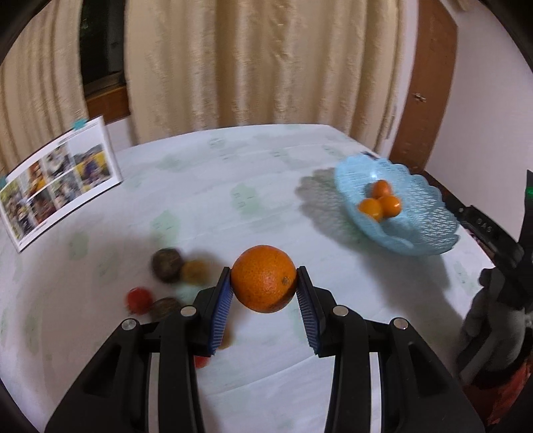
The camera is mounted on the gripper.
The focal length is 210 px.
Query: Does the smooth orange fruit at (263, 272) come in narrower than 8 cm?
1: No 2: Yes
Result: 2
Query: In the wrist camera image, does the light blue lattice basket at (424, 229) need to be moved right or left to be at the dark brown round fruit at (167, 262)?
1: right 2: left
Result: 2
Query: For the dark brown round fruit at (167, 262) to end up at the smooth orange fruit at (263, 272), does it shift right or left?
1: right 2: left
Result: 1
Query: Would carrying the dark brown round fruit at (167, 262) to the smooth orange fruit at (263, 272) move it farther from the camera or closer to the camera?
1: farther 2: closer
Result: 2
